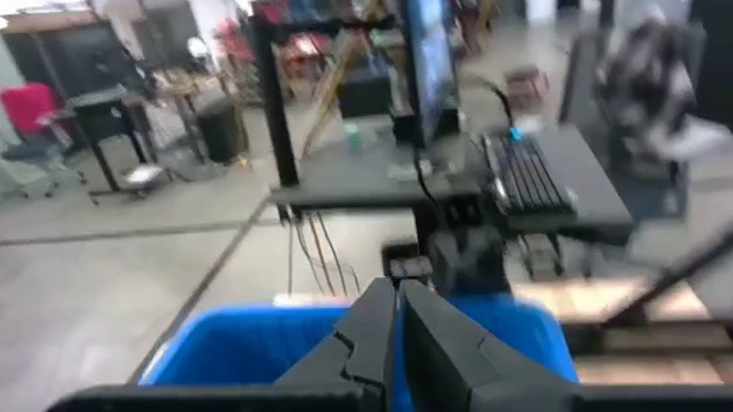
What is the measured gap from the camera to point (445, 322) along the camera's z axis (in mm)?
78

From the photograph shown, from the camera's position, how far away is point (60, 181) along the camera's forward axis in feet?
15.098

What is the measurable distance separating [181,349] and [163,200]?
3672 millimetres

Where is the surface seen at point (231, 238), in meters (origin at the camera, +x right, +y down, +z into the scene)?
(-0.938, 0.227, 2.948)

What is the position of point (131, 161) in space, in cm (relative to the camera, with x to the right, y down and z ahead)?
(-246.9, -46.2, 443.3)

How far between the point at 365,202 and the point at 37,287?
9.452 ft

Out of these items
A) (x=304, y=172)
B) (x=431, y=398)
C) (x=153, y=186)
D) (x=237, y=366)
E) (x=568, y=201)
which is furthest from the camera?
(x=153, y=186)

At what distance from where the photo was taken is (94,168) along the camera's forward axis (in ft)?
15.105

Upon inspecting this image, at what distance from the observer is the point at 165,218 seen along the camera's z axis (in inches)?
134.49

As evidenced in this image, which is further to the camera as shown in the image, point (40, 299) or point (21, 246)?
point (21, 246)

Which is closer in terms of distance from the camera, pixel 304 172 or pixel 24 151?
pixel 304 172

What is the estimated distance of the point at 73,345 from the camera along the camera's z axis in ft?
7.077

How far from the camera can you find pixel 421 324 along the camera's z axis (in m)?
0.080

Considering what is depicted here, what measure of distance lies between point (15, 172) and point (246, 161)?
2.494 meters

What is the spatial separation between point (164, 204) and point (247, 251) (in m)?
1.404

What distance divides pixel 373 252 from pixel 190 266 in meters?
1.184

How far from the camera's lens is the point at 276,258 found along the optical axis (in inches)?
103.04

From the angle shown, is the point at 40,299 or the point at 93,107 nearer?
the point at 40,299

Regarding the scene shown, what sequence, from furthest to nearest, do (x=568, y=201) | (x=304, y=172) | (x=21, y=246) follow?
(x=21, y=246) > (x=304, y=172) > (x=568, y=201)

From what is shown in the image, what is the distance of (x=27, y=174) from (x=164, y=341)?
3.702m

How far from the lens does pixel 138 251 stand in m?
2.974

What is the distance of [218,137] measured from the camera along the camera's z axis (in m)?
4.189

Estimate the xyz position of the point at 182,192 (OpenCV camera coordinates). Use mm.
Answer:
(-1683, -124, 3879)
